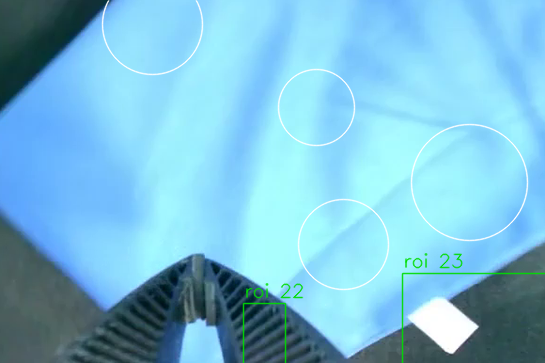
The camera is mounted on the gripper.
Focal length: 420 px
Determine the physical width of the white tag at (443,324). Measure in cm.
2.4 centimeters

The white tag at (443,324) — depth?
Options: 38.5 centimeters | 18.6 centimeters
18.6 centimeters

